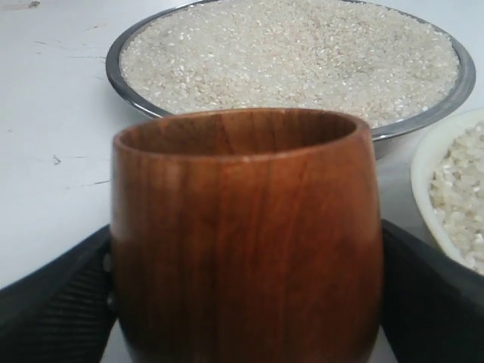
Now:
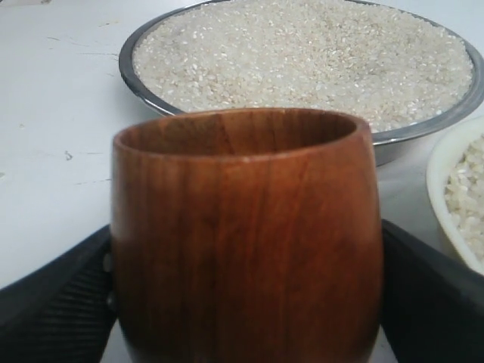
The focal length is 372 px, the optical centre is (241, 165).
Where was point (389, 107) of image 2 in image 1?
[376, 104]
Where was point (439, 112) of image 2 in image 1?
[425, 108]
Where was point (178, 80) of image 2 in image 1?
[166, 82]
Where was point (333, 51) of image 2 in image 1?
[322, 49]
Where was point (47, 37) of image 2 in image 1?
[34, 41]
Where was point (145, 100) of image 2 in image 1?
[132, 102]
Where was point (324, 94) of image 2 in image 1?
[311, 93]
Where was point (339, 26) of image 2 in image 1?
[326, 25]
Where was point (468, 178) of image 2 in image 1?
[453, 173]
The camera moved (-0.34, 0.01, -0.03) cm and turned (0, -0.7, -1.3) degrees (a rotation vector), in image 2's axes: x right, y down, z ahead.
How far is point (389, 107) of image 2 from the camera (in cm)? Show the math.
Match in image 1: (376, 104)
Lens distortion: small
Corrected for the turn = (376, 104) rotated by (0, 0.7, 1.3) degrees = (383, 107)
Parallax in x = 383 − 389 = -6 px, too small to triangulate
Depth ≈ 19.8 cm
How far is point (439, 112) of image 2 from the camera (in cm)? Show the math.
Match in image 1: (425, 108)
Lens distortion: small
Corrected for the turn = (425, 108) rotated by (0, 0.7, 1.3) degrees = (432, 112)
Parallax in x = 432 − 439 = -7 px, too small to triangulate
Depth ≈ 18.8 cm
